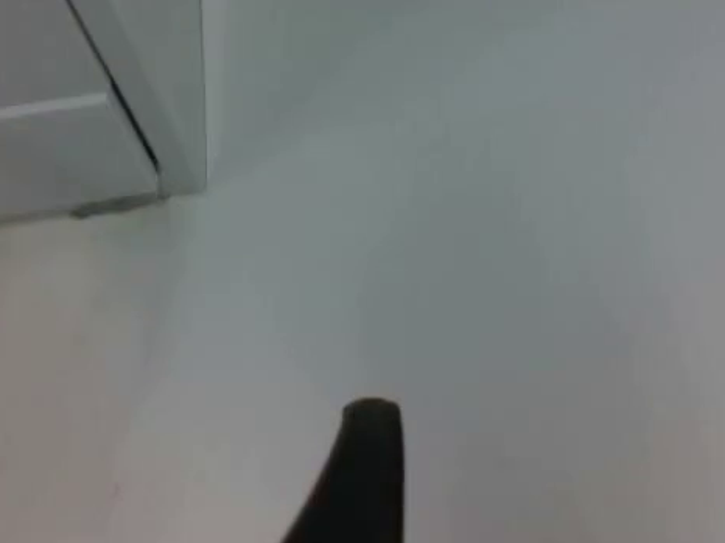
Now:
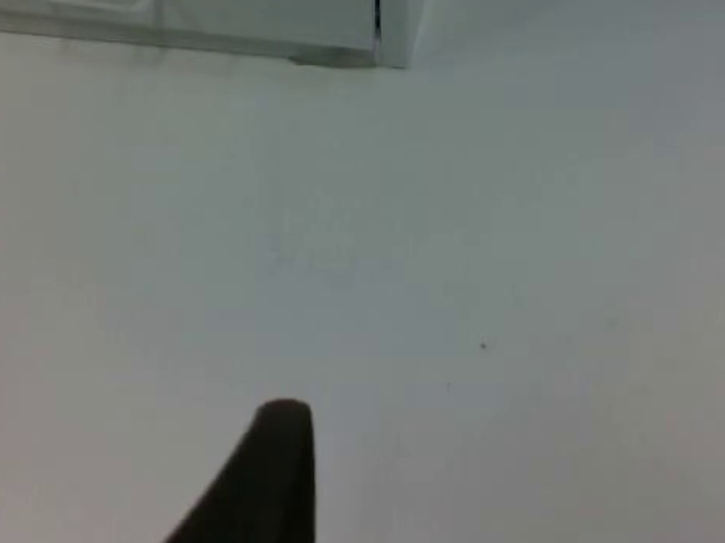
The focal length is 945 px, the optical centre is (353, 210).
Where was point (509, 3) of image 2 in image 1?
[298, 73]
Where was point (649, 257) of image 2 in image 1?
[514, 365]
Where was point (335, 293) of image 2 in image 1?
[184, 520]
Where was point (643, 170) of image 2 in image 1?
[485, 253]
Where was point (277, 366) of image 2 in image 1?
out of view
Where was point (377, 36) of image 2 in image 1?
[156, 170]
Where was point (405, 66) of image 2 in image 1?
[201, 187]
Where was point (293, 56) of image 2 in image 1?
[70, 214]
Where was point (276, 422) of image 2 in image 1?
on the gripper
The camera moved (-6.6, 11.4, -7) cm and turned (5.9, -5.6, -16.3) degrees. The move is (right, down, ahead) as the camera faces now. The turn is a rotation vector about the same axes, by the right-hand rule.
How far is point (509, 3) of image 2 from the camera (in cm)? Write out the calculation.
Match in image 1: (298, 73)
Lens distortion: small
Without the rotation = (298, 73) rotated by (-5.9, 5.6, 16.3) degrees = (416, 173)
Shift in y = 173 − 3 = 170 px
Pixels from centre = 173 − 210 = -37 px
Depth = (focal length × move down − pixels from centre × move ahead) / shift = (945 × 11.4 − (-37) × (-7)) / 170 = (10773 − 259) / 170 = 10514 / 170 = 61.8 cm
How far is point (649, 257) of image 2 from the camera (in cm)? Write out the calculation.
Match in image 1: (514, 365)
Lens distortion: small
Without the rotation = (514, 365) rotated by (-5.9, 5.6, 16.3) degrees = (548, 524)
Shift in y = 524 − 257 = 267 px
Pixels from centre = 524 − 210 = 314 px
Depth = (focal length × move down − pixels from centre × move ahead) / shift = (945 × 11.4 − 314 × (-7)) / 267 = (10773 − (-2198)) / 267 = 12971 / 267 = 48.6 cm
